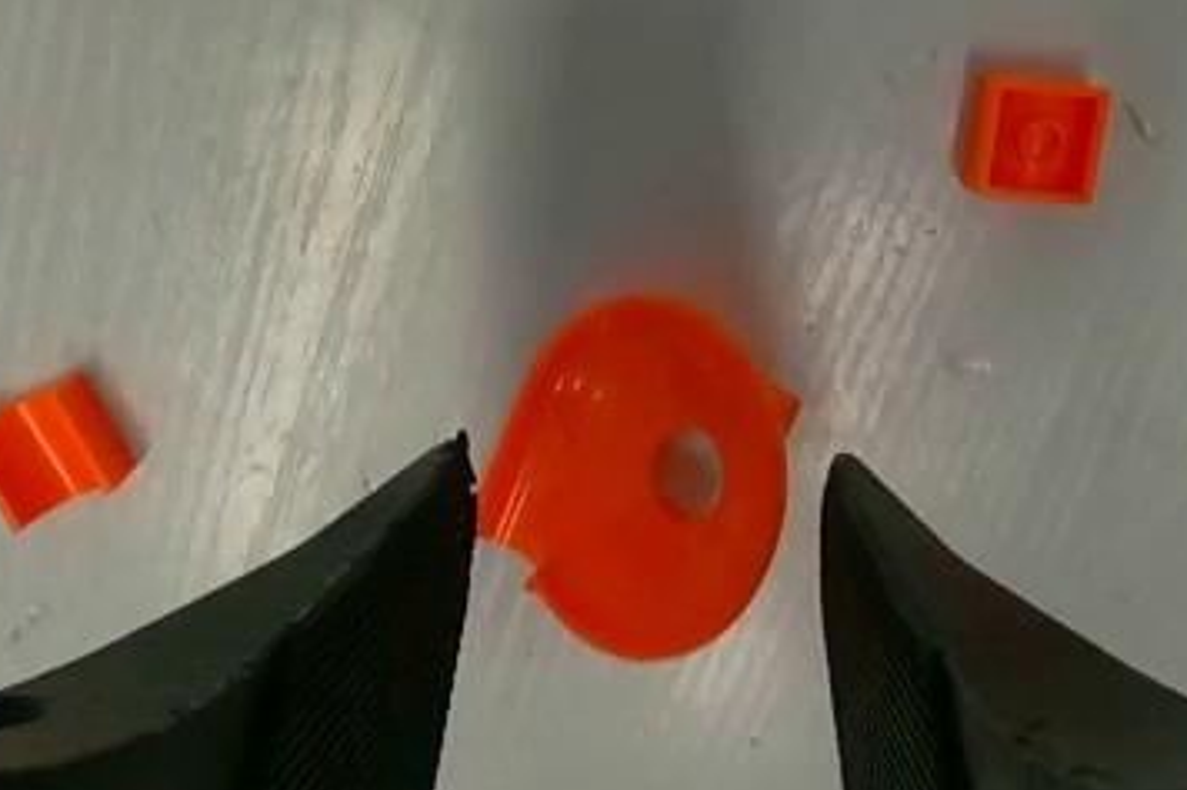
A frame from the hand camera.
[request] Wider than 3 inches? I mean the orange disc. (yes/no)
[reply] No.
